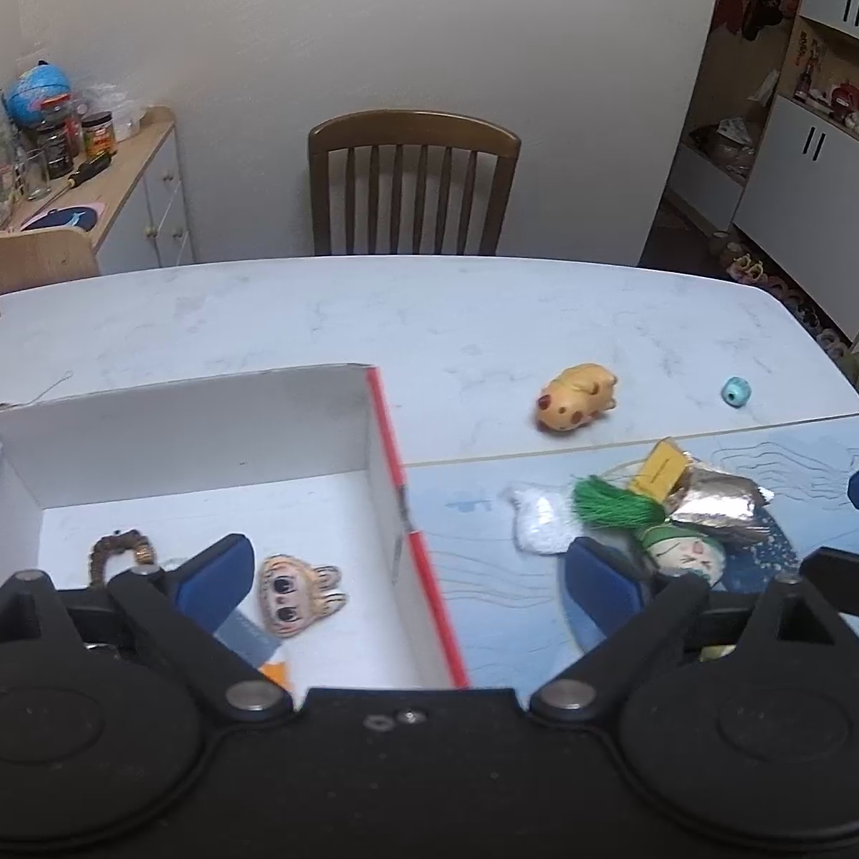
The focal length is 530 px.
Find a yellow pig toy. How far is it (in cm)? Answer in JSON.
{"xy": [578, 399], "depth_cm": 42.4}
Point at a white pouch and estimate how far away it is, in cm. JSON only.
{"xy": [538, 517], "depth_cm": 36.9}
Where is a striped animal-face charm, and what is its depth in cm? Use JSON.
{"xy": [296, 590], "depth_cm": 30.1}
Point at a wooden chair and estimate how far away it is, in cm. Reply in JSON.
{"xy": [415, 131], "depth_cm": 97.9}
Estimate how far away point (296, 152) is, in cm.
106.5
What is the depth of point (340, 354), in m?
0.491
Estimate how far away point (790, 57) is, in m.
1.591
